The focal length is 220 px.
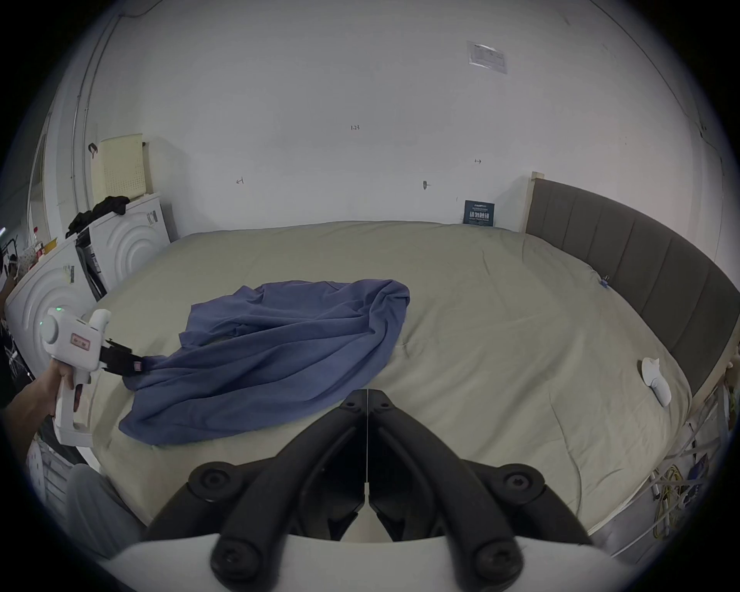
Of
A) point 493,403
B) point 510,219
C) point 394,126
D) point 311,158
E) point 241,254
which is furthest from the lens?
point 510,219

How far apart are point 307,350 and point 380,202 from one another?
921 mm

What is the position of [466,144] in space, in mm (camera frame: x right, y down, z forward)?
(468, -738, 833)

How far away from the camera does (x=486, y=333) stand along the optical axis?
1.144 feet

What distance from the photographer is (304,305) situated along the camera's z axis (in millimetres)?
398

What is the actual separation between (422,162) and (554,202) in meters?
0.65

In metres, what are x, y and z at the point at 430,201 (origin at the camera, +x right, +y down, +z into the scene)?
(0.302, -0.476, 1.004)

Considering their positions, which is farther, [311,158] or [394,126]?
[311,158]

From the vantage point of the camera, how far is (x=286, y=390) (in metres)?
0.24

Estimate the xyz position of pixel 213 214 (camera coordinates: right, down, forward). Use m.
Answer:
(-0.943, -0.491, 1.039)

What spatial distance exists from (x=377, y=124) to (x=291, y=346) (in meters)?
1.02

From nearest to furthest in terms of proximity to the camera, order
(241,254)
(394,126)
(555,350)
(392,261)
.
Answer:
(555,350), (392,261), (241,254), (394,126)

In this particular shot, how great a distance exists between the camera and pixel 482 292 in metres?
0.46

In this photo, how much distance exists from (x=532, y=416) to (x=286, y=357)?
1.130 feet

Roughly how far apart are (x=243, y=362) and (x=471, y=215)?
1.17 meters

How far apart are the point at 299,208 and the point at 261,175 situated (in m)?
0.29

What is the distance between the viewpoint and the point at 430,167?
2.999 feet

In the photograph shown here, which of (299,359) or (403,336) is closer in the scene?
(299,359)

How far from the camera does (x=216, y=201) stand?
1.00 meters

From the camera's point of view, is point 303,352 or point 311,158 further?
point 311,158

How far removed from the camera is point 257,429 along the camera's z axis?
209mm

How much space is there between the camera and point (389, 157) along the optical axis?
899mm

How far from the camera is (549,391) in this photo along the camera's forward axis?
0.24 metres
